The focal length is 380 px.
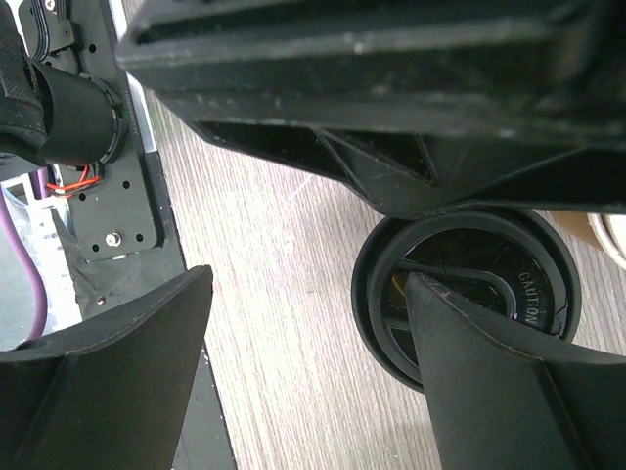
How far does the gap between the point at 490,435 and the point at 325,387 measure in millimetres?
211

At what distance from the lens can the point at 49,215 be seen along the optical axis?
30.7cm

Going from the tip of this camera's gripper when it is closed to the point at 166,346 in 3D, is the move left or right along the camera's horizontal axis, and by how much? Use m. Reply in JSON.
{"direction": "left", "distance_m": 0.038}

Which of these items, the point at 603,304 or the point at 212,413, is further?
the point at 212,413

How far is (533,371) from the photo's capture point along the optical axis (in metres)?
0.06

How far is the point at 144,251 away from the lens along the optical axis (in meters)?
0.29

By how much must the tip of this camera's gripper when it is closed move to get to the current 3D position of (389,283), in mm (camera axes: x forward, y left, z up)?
(1, -32, -1)

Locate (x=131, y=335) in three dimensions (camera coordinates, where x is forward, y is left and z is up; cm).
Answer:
(8.5, 4.1, -2.3)

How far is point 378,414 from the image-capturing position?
271 mm

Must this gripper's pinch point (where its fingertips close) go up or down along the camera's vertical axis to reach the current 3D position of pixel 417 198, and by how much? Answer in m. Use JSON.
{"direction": "up", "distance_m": 0.026}

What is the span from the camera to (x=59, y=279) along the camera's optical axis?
12.29 inches

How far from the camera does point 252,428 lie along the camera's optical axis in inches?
11.54

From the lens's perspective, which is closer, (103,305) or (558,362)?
(558,362)

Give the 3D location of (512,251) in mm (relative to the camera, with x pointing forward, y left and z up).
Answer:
(137, -71, -6)

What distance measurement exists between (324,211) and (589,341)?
18.6 cm

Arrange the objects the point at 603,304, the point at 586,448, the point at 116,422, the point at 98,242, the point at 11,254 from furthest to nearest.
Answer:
the point at 11,254
the point at 98,242
the point at 603,304
the point at 116,422
the point at 586,448

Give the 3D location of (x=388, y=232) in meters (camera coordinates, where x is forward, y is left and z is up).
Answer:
(0.155, -0.030, 0.001)

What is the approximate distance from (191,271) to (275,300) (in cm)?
14.3

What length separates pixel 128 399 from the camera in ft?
0.28

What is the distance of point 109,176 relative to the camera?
0.935 feet

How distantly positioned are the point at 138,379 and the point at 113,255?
0.23 m

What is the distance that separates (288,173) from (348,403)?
6.67 inches

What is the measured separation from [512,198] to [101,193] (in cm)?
29.7

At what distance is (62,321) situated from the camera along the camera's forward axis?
316 mm

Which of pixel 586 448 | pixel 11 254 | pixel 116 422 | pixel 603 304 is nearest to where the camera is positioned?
pixel 586 448

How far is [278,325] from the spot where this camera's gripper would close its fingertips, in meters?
0.14

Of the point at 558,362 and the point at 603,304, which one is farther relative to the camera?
the point at 603,304
